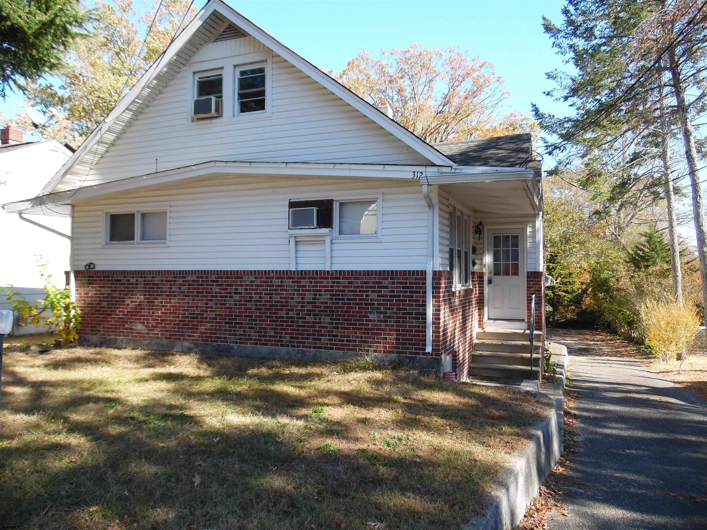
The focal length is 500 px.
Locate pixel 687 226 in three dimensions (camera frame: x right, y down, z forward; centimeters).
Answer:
(1740, -201, 2614)

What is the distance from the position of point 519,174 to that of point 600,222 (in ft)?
69.4

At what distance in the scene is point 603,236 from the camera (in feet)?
102

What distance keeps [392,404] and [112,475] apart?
3.45 metres

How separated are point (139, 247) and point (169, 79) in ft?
11.7

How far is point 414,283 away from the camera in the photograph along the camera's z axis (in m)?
8.33

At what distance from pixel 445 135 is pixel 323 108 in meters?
22.0

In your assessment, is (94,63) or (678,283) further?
(94,63)

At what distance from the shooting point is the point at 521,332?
10.8m

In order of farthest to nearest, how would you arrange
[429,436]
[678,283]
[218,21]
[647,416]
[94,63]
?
[94,63]
[678,283]
[218,21]
[647,416]
[429,436]

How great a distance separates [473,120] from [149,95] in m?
22.9

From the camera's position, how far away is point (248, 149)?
32.3ft

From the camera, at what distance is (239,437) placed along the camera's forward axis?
17.3 feet

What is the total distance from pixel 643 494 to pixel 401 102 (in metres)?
26.9

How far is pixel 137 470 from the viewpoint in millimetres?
4379

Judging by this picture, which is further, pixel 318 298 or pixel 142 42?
pixel 142 42

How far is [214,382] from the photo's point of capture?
762 cm

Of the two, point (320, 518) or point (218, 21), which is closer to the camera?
point (320, 518)

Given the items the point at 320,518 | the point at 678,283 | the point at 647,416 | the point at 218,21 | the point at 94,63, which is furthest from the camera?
the point at 94,63

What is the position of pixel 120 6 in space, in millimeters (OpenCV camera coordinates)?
(-11674, -12964, 25094)

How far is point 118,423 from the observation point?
5625 mm

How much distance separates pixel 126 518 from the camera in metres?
3.60

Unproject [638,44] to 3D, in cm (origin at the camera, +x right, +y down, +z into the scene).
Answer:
(787, -608, 1385)
